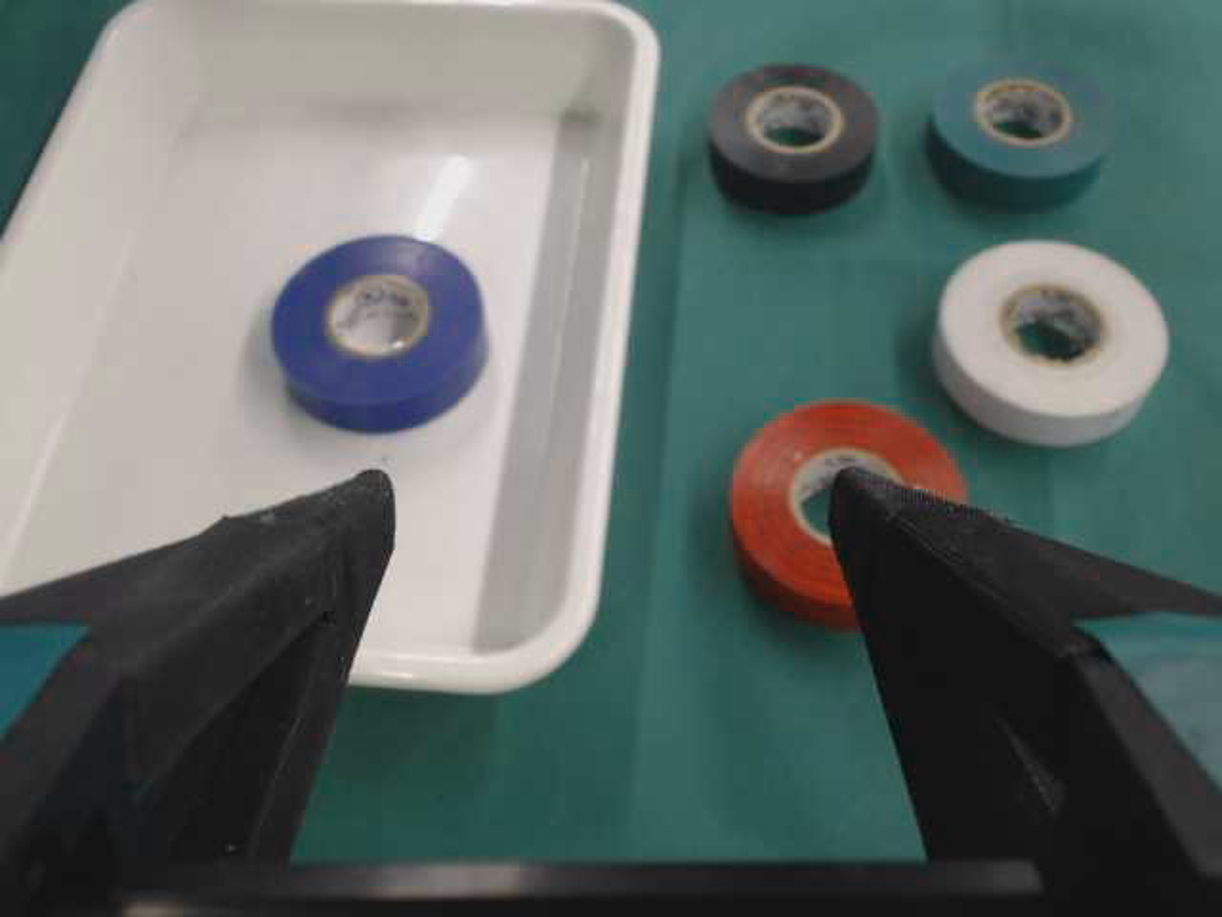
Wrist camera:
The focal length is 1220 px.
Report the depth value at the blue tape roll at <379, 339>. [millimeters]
Around 426 millimeters.

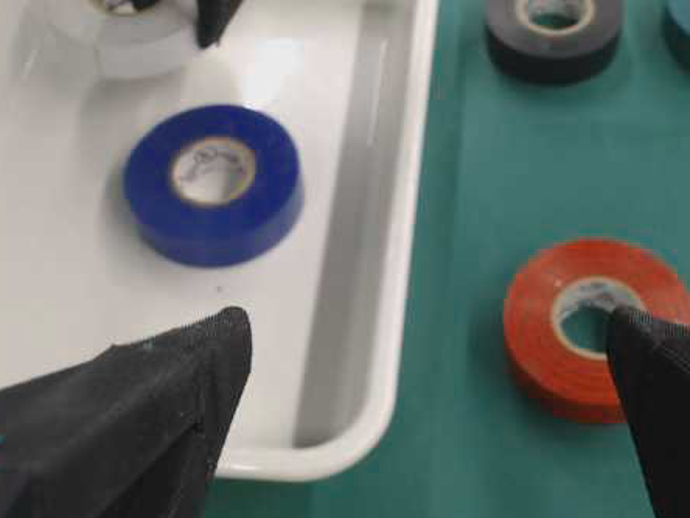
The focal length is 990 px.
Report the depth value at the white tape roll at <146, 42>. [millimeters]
Around 418 millimeters.

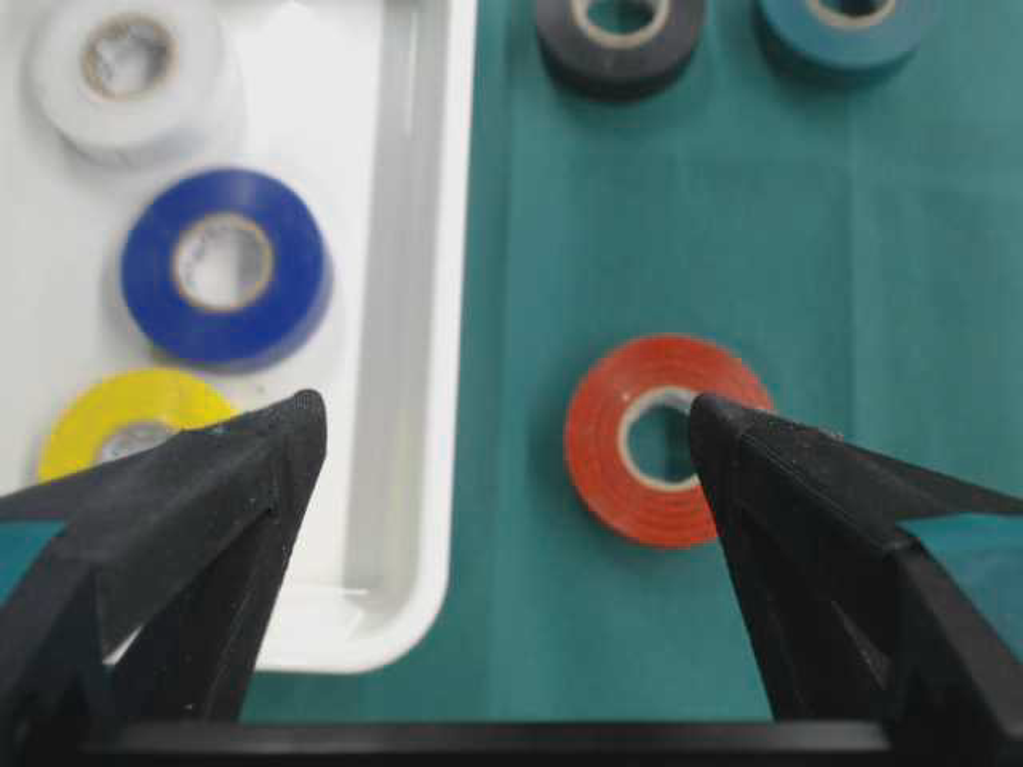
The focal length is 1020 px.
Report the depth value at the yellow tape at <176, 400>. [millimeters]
Around 361 millimeters.

